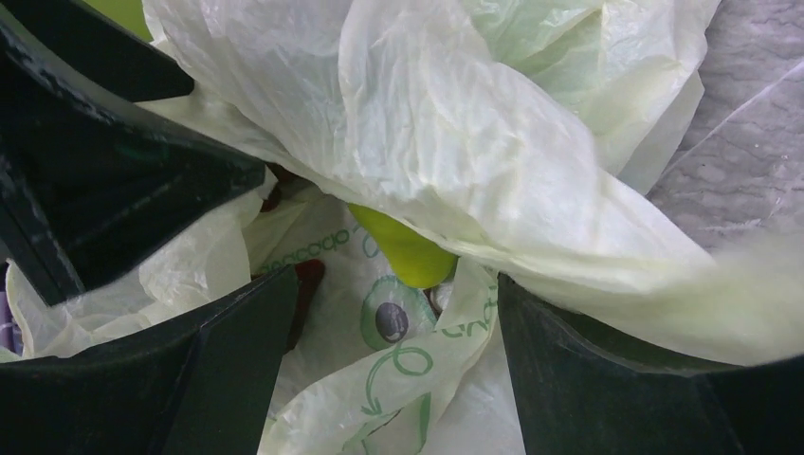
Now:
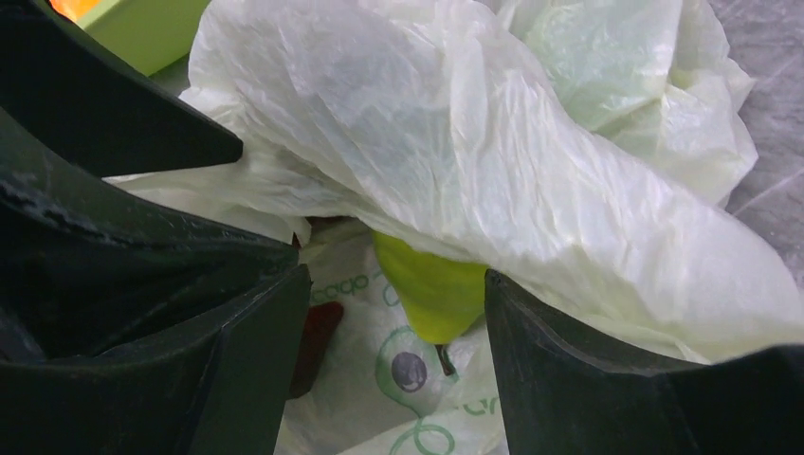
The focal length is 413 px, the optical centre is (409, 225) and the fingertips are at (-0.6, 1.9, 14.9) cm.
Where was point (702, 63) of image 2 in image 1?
out of view
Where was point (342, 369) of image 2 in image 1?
[328, 324]
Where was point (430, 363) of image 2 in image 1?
[411, 312]
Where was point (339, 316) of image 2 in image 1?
[321, 273]
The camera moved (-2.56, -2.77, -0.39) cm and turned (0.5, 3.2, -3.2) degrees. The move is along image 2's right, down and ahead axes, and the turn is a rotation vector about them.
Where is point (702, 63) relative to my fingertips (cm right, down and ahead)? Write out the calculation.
Match in image 1: out of view, so can't triangulate
Estimated depth ≈ 17.6 cm
Right of the camera ≈ 12.7 cm
Down from the camera ≈ -7.0 cm
From the fingertips = (right, down, depth) - fingertips = (12.7, -7.0, 17.6) - (-0.6, 1.9, 14.9) = (13.3, -8.9, 2.7) cm
If I closed now, would that point be between the fingertips? no
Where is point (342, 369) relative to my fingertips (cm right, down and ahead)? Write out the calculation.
Match in image 1: (328, 324)
Lens distortion: small
Corrected for the turn = (328, 324) rotated by (-0.5, -3.2, 3.2) degrees = (298, 324)
Parallax in y = 324 - 369 = -45 px
Pixels from centre = 324 - 225 = 99 px
Depth = (focal length × move down - pixels from centre × move ahead) / parallax = (413 × (-2.77) - 99 × (-0.39)) / (-45) = (-1144.01 - (-38.61)) / (-45) = -1105.4 / (-45) = 24.6 cm
Right of the camera = (x - centre x) × depth / focal length = (342 - 409) × 24.6 / 413 = -4.0 cm
Down from the camera = (y - centre y) × depth / focal length = (369 - 225) × 24.6 / 413 = 8.6 cm
From the fingertips = (right, down, depth) - fingertips = (-4.0, 8.6, 24.6) - (-0.6, 1.9, 14.9) = (-3.4, 6.7, 9.7) cm
If I closed now, would that point be between the fingertips? no
